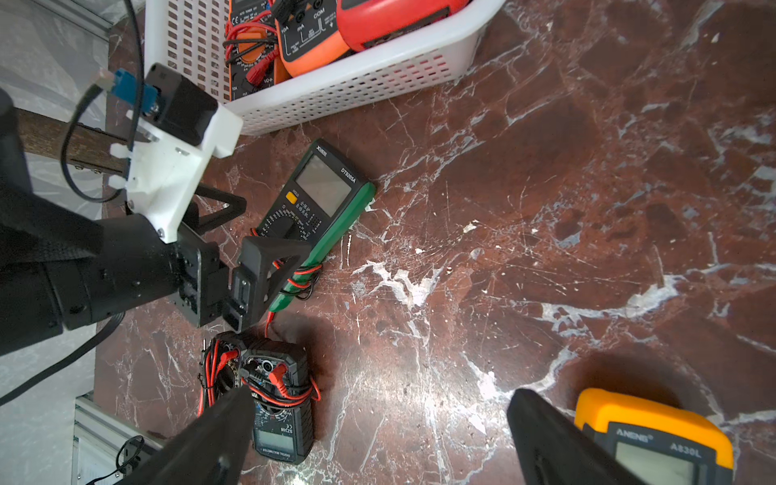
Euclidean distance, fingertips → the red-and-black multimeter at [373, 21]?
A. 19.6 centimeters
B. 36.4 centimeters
A.
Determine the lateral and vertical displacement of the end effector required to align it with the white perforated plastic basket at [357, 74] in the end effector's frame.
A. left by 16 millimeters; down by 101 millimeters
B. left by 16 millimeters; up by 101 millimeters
B.
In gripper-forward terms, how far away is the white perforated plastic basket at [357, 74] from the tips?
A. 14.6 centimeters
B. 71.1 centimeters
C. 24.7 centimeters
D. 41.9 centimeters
A.
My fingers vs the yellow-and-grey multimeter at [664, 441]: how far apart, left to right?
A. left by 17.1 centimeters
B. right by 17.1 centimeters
B.
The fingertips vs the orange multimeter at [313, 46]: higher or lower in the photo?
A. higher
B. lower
B.
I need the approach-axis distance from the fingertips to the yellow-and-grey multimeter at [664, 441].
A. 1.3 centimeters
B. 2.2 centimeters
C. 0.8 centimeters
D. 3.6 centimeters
D.
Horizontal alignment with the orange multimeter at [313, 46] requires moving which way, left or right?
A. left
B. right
A.
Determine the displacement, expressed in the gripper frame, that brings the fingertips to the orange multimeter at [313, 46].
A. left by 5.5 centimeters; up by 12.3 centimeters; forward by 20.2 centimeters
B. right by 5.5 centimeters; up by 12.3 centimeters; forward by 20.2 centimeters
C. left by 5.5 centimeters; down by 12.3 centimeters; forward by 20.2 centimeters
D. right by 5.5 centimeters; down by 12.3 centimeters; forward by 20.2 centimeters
A.
